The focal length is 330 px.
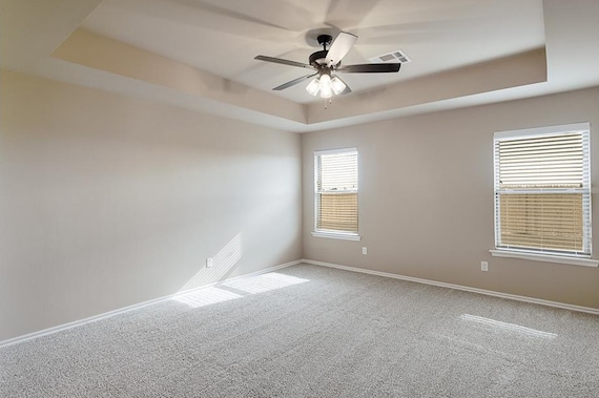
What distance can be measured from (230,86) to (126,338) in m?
3.00

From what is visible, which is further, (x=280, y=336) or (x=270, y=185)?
(x=270, y=185)

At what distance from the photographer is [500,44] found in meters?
3.20

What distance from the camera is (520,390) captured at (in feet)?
7.33

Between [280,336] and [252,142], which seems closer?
[280,336]

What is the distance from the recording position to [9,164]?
9.93 feet

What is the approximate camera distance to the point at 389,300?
4.01 meters

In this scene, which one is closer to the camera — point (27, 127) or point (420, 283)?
point (27, 127)

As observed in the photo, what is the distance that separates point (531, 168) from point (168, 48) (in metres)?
4.27

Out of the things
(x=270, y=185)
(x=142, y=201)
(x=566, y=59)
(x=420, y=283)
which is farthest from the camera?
(x=270, y=185)

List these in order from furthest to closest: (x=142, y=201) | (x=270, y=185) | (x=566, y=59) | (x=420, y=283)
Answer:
(x=270, y=185), (x=420, y=283), (x=142, y=201), (x=566, y=59)

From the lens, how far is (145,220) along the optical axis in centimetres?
399

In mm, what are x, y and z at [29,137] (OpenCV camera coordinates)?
(-2503, -576, 3135)

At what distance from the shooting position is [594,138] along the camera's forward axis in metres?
3.55

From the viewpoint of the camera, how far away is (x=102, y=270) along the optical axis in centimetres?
362

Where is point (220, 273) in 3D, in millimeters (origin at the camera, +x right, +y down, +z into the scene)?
(-1134, 1069, 4810)

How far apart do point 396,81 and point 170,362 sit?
398cm

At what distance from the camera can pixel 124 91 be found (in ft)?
12.2

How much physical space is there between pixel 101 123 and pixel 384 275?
426cm

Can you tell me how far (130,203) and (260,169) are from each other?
2.11 metres

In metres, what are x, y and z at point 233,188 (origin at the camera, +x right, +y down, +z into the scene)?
(-0.98, -0.16, 5.03)

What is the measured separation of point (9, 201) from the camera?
9.91 ft

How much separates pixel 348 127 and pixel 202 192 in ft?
8.54
